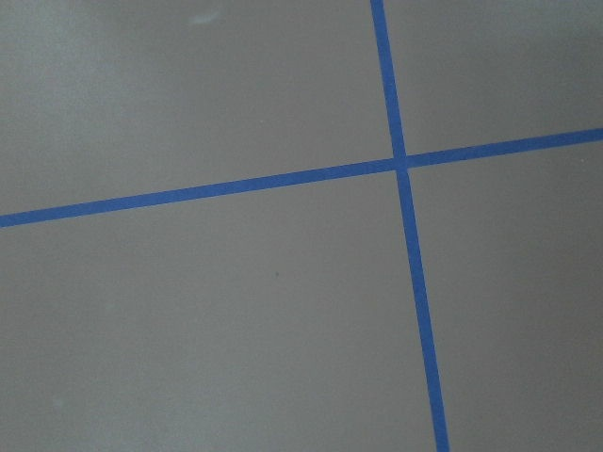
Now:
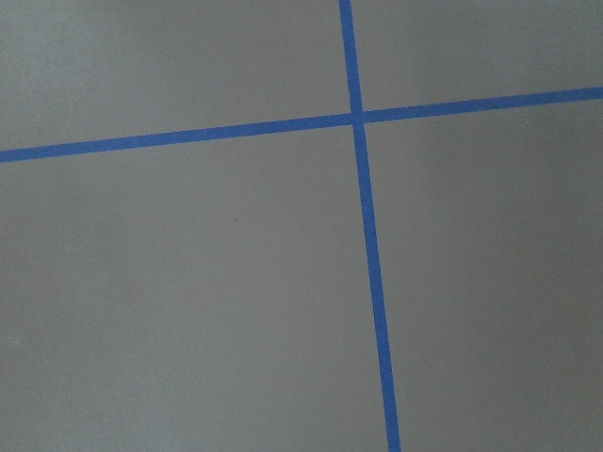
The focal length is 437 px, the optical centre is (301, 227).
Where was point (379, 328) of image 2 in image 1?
[430, 381]
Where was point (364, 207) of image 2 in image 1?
[410, 256]
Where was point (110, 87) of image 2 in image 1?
[144, 140]
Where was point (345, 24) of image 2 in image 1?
[383, 66]
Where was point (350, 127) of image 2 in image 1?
[393, 172]
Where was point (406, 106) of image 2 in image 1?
[451, 149]
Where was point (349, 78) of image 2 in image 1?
[389, 122]
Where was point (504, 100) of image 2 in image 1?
[555, 138]
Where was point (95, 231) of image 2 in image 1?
[135, 289]
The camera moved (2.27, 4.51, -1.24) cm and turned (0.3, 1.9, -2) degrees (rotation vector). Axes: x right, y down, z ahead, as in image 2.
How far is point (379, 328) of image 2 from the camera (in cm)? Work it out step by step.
Match in image 1: (430, 381)
Lens distortion: small
With the camera's turn undone = (430, 381) rotated by (-0.3, -1.9, 2) degrees = (409, 386)
Disparity in y = 386 - 328 = 58 px
Pixels from centre = 386 - 227 = 159 px
Depth = (focal length · move down - pixels from centre · move ahead) / disparity = (437 · 4.51 - 159 · (-1.24)) / 58 = (1970.87 - (-197.16)) / 58 = 2168.03 / 58 = 37.4 cm
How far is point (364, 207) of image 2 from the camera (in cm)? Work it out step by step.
Match in image 1: (410, 256)
Lens distortion: small
With the camera's turn undone = (410, 256) rotated by (-0.3, -1.9, 2) degrees = (394, 262)
Disparity in y = 262 - 207 = 55 px
Pixels from centre = 262 - 227 = 35 px
Depth = (focal length · move down - pixels from centre · move ahead) / disparity = (437 · 4.51 - 35 · (-1.24)) / 55 = (1970.87 - (-43.4)) / 55 = 2014.27 / 55 = 36.6 cm
